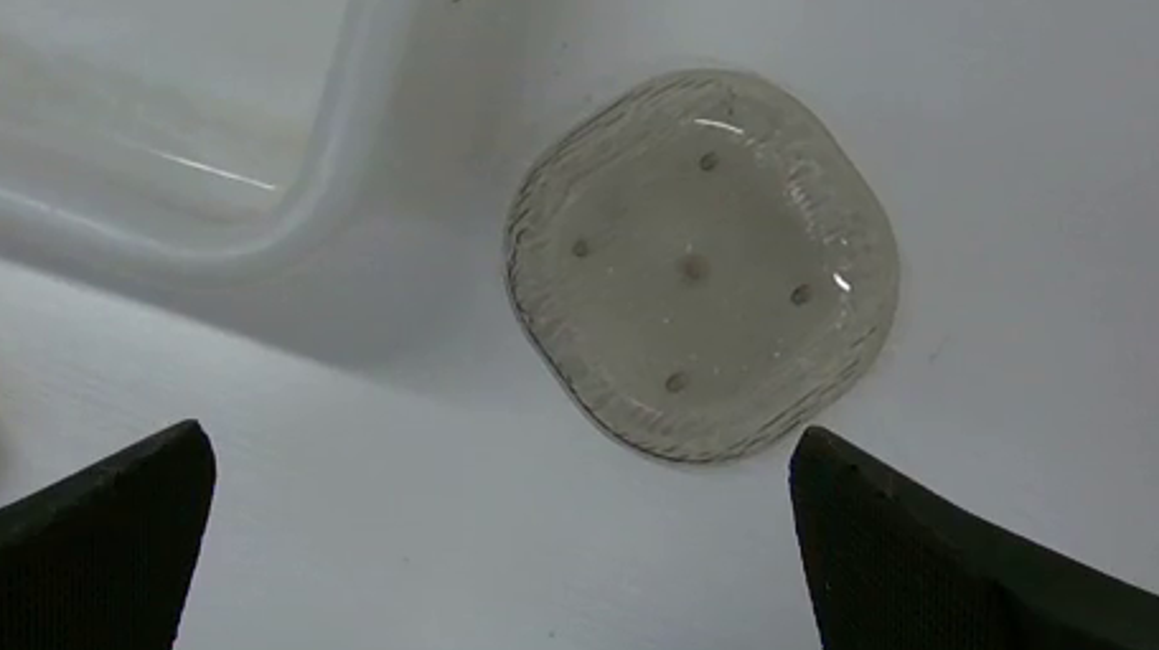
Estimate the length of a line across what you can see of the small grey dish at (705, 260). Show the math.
Actual span ≈ 14.9 cm
Edges: (554, 373), (848, 159)
Span in pixels = √((848 − 554)² + (373 − 159)²) = 364 px
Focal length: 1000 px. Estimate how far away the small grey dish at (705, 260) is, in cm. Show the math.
Distance from the camera = focal length × actual span / span in pixels = 1000 × 14.9 / 364 = 40.9 cm
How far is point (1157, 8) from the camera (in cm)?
42.0
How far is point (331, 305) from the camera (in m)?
0.392
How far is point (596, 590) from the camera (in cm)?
39.0
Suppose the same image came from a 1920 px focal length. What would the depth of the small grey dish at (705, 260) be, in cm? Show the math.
Distance from the camera = focal length × actual span / span in pixels = 1920 × 14.9 / 364 = 78.6 cm
